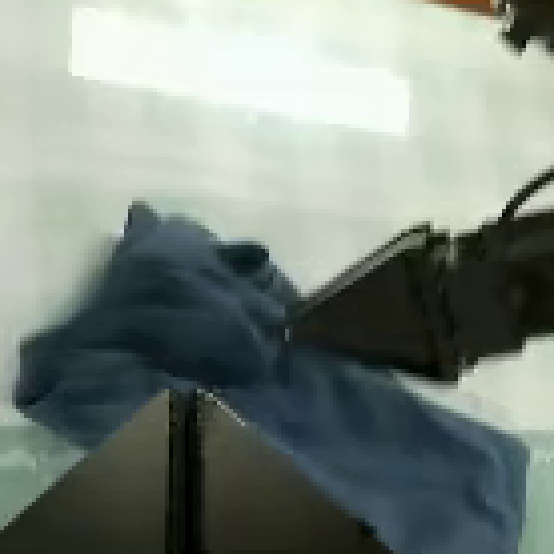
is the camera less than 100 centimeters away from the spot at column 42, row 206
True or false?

true

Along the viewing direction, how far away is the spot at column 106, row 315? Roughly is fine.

It's roughly 53 centimeters from the lens.

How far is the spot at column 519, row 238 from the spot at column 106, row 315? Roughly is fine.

roughly 23 centimeters

